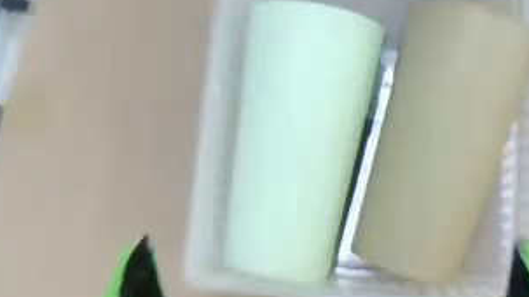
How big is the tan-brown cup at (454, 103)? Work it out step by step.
True span ≈ 15.4 cm
Opposite edges: (407, 277), (481, 5)
Span in pixels = √((481 − 407)² + (277 − 5)²) = 282 px
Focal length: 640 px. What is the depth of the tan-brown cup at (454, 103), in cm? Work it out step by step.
Depth = focal length × true span ÷ span in pixels = 640 × 15.4 ÷ 282 = 35.0 cm
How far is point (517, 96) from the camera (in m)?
0.346
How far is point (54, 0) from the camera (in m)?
0.487
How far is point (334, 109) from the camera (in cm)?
34.5
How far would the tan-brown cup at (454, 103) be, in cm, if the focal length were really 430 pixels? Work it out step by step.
Depth = focal length × true span ÷ span in pixels = 430 × 15.4 ÷ 282 = 23.5 cm
